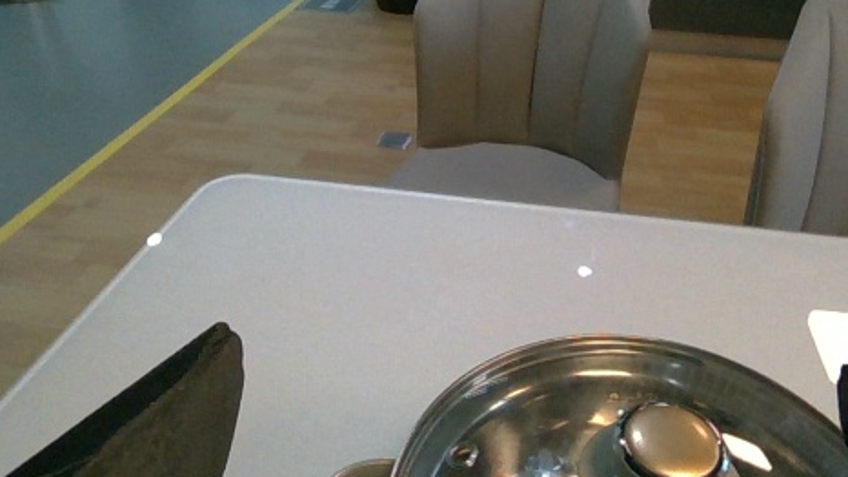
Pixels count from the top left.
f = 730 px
In this wrist-cam shot, is the lid knob at pixel [672, 456] on the left or the right side of the fingers?

right

Depth estimate for the lid knob at pixel [672, 456], please. Answer in cm. Round it.

about 29cm

